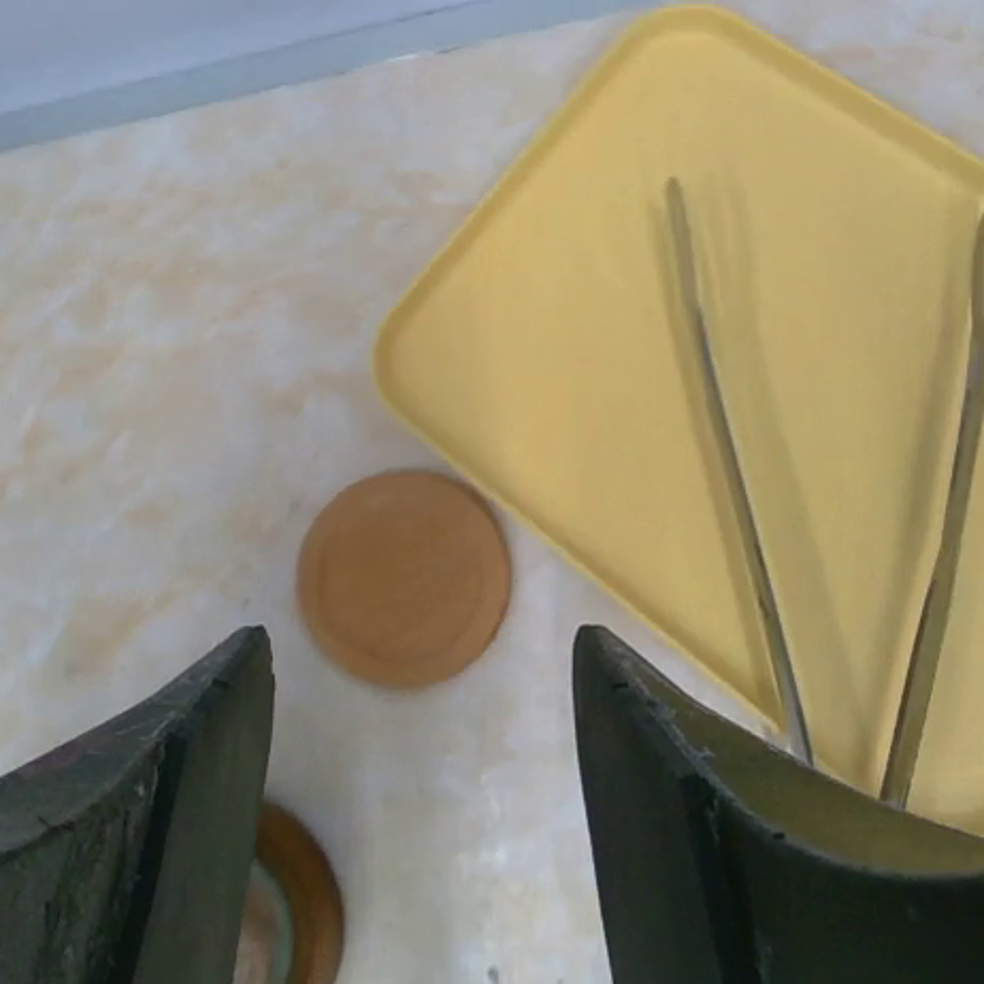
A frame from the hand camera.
Q1. Are the parallel jaws to the left of the brown coaster at pixel (405, 554)? Answer yes or no.
A1. no

Q2. Would the gripper's fingertips stop short of the brown coaster at pixel (405, 554) on a forward move of 10 in? Answer yes or no.
A2. no

